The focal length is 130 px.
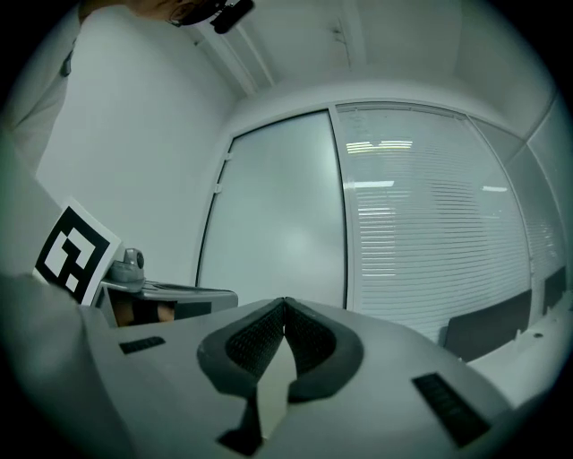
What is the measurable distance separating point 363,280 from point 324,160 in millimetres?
654

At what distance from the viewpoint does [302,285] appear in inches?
23.25

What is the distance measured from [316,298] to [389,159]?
2.645 ft

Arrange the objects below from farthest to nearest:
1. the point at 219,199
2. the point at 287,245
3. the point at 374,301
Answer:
the point at 219,199, the point at 287,245, the point at 374,301

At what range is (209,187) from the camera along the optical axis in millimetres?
916

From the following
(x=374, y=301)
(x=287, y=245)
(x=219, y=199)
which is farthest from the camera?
(x=219, y=199)

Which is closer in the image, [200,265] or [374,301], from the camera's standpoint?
[374,301]

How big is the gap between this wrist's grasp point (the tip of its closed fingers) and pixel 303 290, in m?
0.53

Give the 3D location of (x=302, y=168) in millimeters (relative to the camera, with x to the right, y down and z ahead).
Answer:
(88, -354, 752)

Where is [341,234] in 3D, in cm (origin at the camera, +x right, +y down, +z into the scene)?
(24.5, 2.3, 58.3)

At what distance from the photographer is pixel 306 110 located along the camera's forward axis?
84.8 centimetres

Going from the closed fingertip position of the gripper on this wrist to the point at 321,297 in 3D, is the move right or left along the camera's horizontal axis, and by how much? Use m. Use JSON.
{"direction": "right", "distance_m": 0.158}

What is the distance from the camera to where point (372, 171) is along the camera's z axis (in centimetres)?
60.5

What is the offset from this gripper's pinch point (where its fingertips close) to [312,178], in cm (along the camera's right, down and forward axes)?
(14.4, -33.1, 60.4)

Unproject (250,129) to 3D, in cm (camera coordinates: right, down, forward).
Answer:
(-33.2, -89.9, 103.5)

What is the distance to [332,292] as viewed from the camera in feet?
1.75

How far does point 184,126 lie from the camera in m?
0.70

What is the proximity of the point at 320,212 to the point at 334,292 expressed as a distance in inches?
14.60

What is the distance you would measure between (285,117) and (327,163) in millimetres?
627

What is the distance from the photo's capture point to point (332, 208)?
62.9cm

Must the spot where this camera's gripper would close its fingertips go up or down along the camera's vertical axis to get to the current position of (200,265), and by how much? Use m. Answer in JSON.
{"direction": "down", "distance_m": 0.209}

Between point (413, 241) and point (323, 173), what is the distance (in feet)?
1.81

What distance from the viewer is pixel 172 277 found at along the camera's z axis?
0.66m

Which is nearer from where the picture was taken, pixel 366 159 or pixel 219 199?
pixel 366 159

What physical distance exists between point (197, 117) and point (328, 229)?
127.1 centimetres

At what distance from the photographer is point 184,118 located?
0.69 meters
